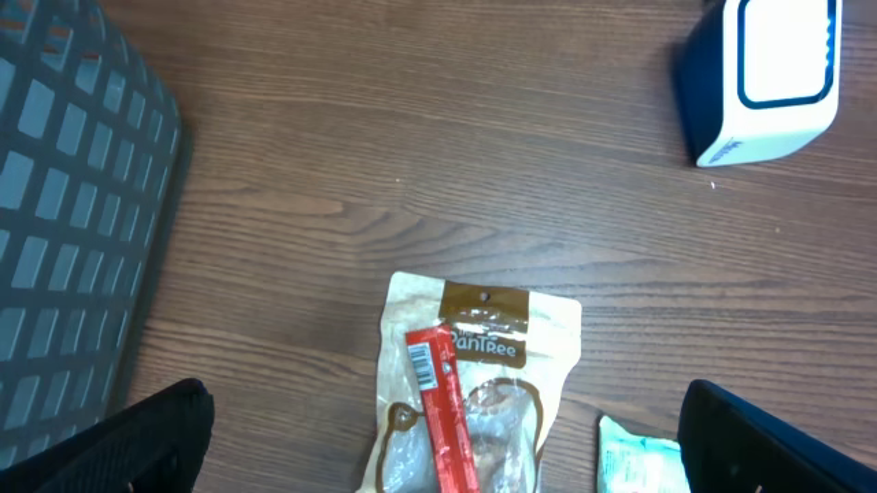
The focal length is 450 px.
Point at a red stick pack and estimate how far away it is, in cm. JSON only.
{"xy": [430, 343], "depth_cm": 32.5}
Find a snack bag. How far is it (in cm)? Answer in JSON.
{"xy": [515, 327], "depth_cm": 34.1}
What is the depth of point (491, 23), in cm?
40.8
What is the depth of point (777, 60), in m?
0.32
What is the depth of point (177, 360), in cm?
35.1
